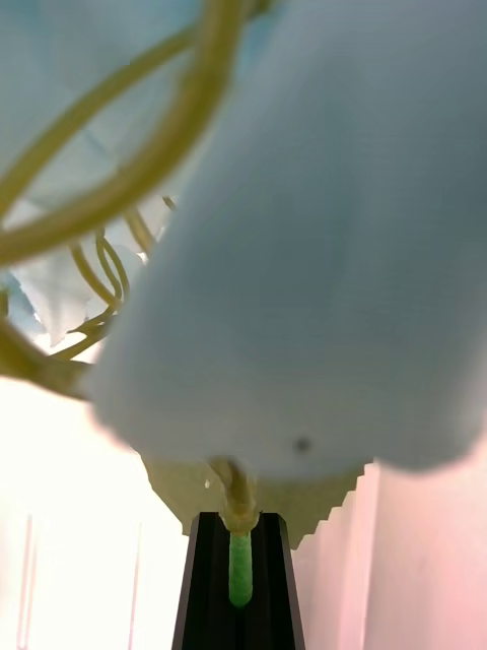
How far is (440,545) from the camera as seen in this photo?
0.24 meters

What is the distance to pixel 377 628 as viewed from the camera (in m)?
0.24

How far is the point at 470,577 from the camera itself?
0.24 metres

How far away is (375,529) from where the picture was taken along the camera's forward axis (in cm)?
23.7

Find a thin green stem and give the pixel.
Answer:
(238, 569)

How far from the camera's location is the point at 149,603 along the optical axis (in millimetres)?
222

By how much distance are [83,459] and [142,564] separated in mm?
68

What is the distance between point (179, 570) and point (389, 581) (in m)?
0.13

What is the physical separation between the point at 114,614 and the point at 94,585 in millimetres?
20

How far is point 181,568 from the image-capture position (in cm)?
22.2

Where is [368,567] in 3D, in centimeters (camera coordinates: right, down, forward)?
(7.7, 14.6, 23.7)

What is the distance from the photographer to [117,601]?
22.1cm

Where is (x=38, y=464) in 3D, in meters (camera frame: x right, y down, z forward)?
(-0.112, 0.077, 0.218)

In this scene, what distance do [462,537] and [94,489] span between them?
22.0 centimetres

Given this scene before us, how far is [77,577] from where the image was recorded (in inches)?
8.64
